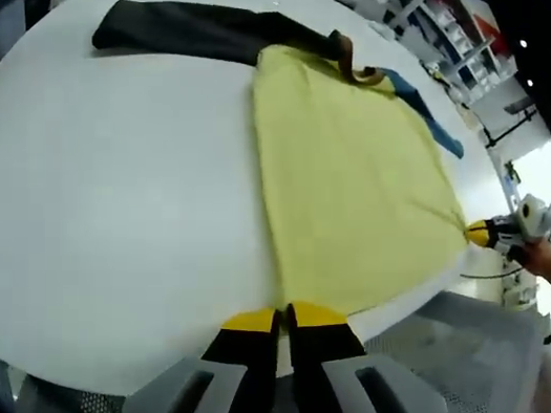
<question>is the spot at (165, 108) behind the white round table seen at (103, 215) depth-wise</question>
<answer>yep</answer>
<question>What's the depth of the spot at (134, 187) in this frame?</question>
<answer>roughly 116 millimetres</answer>
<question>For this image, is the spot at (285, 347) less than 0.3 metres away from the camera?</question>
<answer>yep</answer>
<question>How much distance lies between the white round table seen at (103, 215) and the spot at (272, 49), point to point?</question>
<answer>roughly 240 millimetres</answer>
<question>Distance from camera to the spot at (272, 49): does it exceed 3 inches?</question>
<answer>yep</answer>
